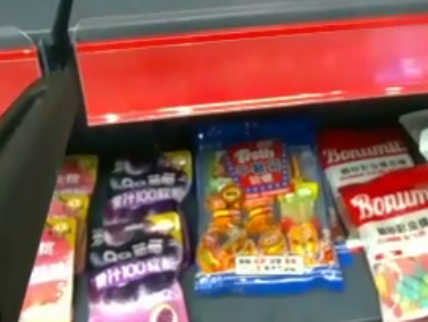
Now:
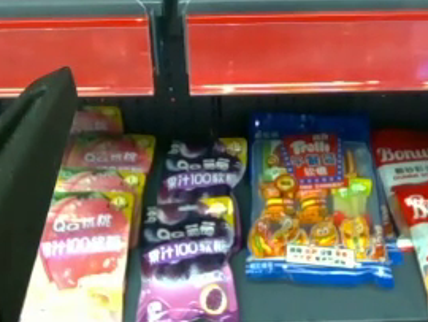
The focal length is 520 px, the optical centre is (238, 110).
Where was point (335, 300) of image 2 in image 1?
[287, 308]
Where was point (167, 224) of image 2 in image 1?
[113, 246]
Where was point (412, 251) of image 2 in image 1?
[361, 251]
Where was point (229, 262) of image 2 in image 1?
[178, 279]
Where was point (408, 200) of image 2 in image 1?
[353, 201]
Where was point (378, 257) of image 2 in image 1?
[327, 261]
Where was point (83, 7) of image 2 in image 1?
out of view
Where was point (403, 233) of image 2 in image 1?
[352, 234]
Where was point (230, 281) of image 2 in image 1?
[180, 299]
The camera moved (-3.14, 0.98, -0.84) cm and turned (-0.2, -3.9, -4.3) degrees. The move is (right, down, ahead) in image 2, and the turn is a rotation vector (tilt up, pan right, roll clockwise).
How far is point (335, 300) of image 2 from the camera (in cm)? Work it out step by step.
In image 1: (287, 308)
Lens distortion: small
Without the rotation = (287, 308) rotated by (0.2, 3.9, 4.3) degrees = (308, 312)
Disparity in x = 308 - 335 = -27 px
Pixels from centre = 308 - 238 = 70 px
Depth = (focal length * move right - pixels from centre * move ahead) / disparity = (520 * (-3.14) - 70 * (-0.84)) / (-27) = (-1632.8 - (-58.8)) / (-27) = -1574 / (-27) = 58.3 cm
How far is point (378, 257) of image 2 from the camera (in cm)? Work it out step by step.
In image 1: (327, 261)
Lens distortion: small
Without the rotation = (327, 261) rotated by (0.2, 3.9, 4.3) degrees = (352, 269)
Disparity in x = 352 - 378 = -26 px
Pixels from centre = 352 - 238 = 114 px
Depth = (focal length * move right - pixels from centre * move ahead) / disparity = (520 * (-3.14) - 114 * (-0.84)) / (-26) = (-1632.8 - (-95.76)) / (-26) = -1537.04 / (-26) = 59.1 cm
